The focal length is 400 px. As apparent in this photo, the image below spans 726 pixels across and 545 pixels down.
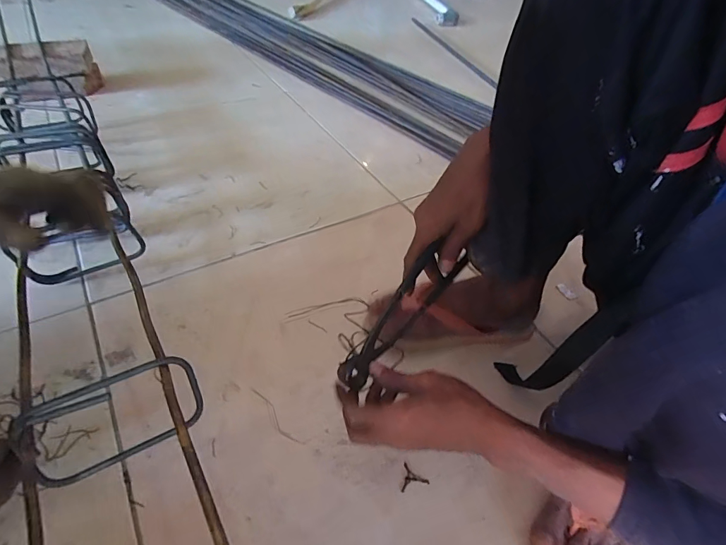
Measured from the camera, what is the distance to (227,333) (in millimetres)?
506

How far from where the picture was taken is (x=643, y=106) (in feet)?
0.817

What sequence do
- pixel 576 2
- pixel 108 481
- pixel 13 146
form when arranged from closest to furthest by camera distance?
pixel 576 2 < pixel 108 481 < pixel 13 146

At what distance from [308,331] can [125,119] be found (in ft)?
1.940

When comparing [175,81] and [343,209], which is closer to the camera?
[343,209]

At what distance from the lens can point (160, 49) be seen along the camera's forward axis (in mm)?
909

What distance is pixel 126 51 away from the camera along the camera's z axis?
2.842 feet

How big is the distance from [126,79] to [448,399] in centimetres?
95.9

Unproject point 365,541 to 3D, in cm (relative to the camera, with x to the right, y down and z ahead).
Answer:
(0.2, 24.5, 36.9)

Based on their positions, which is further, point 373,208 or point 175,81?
point 175,81

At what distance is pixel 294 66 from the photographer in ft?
3.279

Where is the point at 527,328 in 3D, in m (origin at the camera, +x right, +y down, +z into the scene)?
(0.212, 0.072, 0.522)

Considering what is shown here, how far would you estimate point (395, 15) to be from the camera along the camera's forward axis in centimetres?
143.9

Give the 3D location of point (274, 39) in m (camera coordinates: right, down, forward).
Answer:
(-0.240, -0.630, 1.093)

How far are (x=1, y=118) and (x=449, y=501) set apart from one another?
2.849ft

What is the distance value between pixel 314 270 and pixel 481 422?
0.343m

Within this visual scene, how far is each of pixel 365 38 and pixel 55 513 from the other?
4.461ft

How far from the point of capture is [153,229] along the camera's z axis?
1.992 ft

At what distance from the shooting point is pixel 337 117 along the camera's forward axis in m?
0.873

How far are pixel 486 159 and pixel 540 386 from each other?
0.251 metres

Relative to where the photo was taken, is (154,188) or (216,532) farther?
(154,188)

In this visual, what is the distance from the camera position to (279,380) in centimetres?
47.2

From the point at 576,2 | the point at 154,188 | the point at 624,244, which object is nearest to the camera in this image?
the point at 576,2
